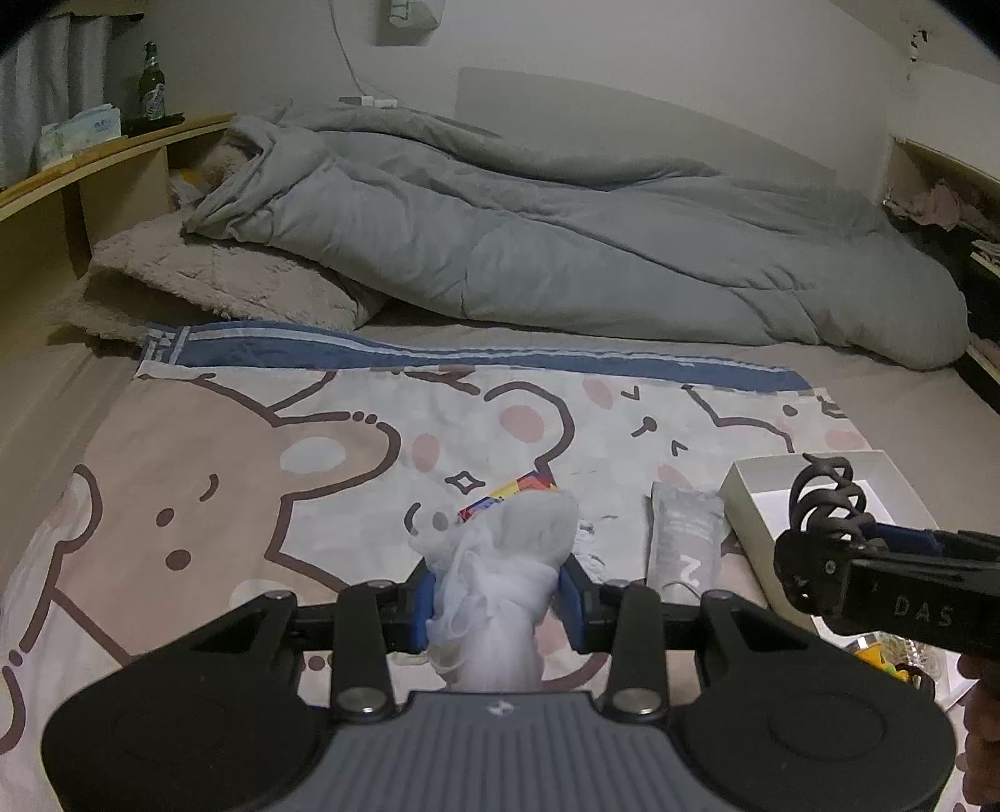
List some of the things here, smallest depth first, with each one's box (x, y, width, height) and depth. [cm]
gray plastic pouch: [646, 482, 83, 123]; 39.1 cm
beige pillow: [59, 210, 328, 131]; 44.3 cm
white box: [720, 450, 253, 258]; 45.7 cm
gray comforter: [187, 108, 782, 261]; 63.7 cm

